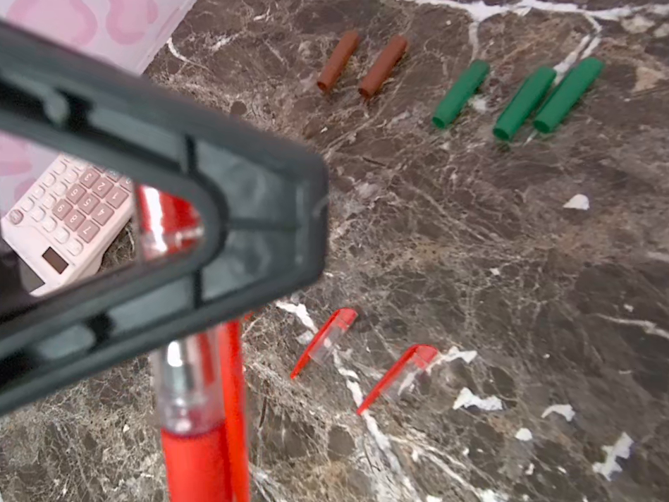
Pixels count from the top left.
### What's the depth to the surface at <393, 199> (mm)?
311

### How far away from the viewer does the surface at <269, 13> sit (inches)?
16.3

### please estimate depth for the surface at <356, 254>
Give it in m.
0.302

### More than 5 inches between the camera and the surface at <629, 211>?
yep

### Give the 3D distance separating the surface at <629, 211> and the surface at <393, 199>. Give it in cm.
11.5

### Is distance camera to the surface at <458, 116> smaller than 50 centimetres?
yep

